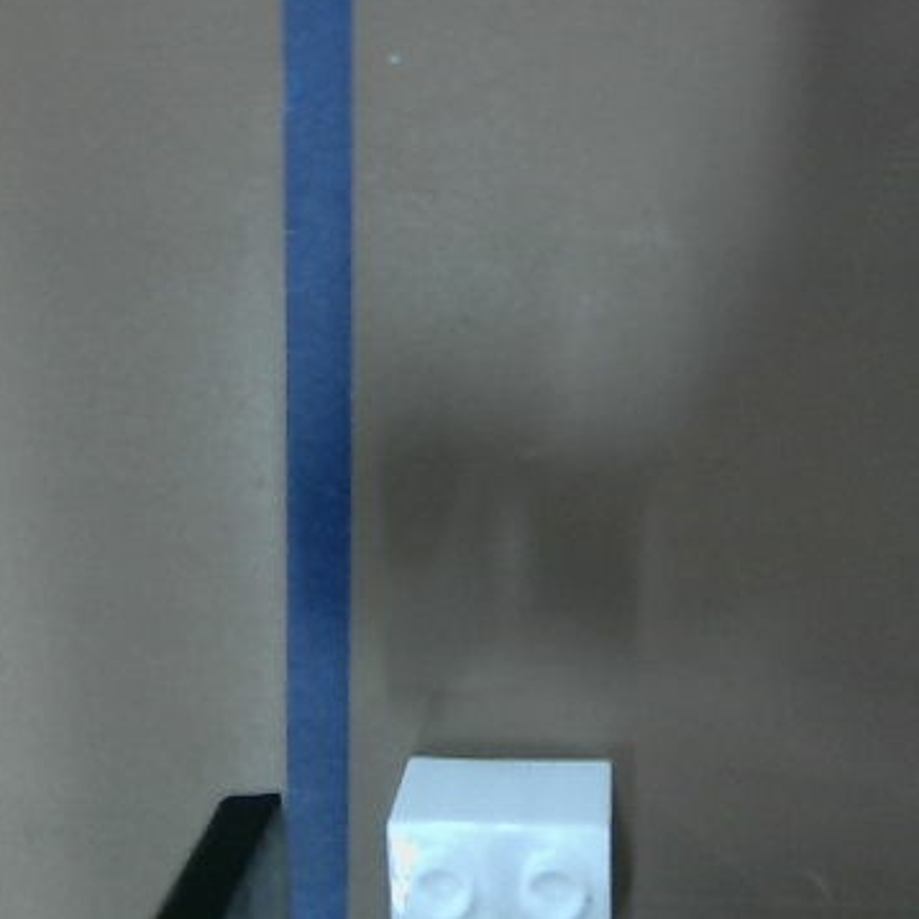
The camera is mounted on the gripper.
- How far across, left or right, is the block at <497, 876> from the jaws in centimeters? Reply in plain English.
- It's 2.2 cm to the left.
- Find the gripper-frame vertical offset from the pointing axis to the block at <497, 876>. Answer in centimeters. Reply in plain English.
- Moving 1.6 cm down aligns it.
- I want to know how far the block at <497, 876> is from the camera. Answer in centimeters. Reply in plain English.
- Looks like 17.3 cm.
